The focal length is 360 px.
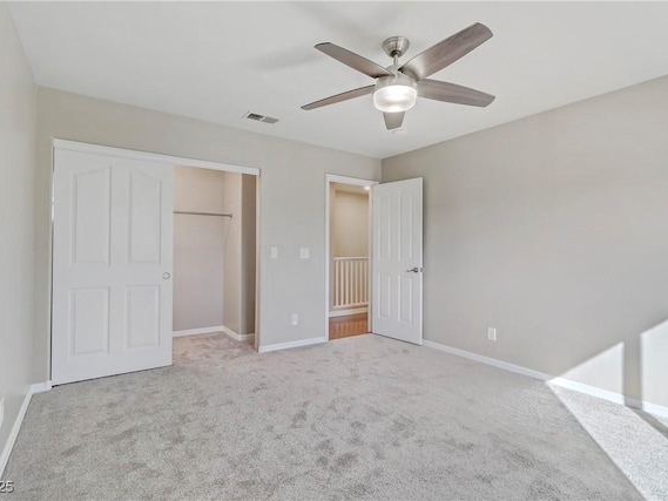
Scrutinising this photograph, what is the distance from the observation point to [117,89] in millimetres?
2963

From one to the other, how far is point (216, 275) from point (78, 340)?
2108mm

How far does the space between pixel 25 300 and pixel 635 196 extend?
4.65m

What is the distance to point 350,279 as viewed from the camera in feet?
21.8

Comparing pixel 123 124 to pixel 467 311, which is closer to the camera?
pixel 123 124

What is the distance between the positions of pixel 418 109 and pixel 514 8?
1.41 m

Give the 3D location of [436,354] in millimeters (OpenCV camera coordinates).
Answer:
(1143, 1175, 4085)

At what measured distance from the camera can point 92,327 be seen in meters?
3.15

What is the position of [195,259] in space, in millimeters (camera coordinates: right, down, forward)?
(-1910, 130, 4895)

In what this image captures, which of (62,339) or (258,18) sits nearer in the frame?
(258,18)

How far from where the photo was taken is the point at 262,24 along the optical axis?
211cm

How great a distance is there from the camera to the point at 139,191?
338 cm

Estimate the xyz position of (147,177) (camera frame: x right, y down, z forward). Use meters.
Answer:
(-1.80, -0.70, 3.42)

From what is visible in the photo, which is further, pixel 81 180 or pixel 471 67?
pixel 81 180

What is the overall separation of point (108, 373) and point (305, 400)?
1.88 m

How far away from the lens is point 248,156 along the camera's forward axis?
4.02m

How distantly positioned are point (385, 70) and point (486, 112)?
1.76 metres

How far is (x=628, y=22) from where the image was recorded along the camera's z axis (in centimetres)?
212

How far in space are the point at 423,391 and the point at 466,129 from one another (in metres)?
2.71

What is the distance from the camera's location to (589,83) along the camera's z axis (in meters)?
2.85

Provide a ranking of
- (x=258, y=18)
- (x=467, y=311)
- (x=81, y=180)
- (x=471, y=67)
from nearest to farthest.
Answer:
(x=258, y=18) < (x=471, y=67) < (x=81, y=180) < (x=467, y=311)

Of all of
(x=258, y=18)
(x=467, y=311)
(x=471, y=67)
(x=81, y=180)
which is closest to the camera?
(x=258, y=18)

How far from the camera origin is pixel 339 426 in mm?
2408
